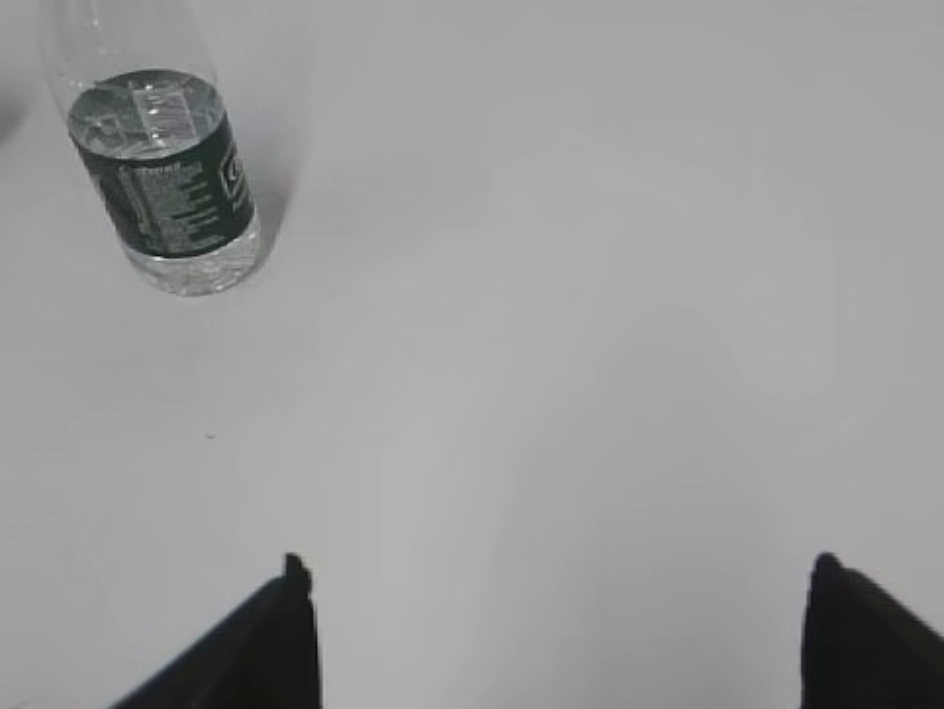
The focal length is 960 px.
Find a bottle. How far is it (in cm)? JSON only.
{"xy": [163, 173], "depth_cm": 39.5}
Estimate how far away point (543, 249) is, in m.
0.47
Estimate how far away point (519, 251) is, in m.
0.47
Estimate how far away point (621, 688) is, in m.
0.35
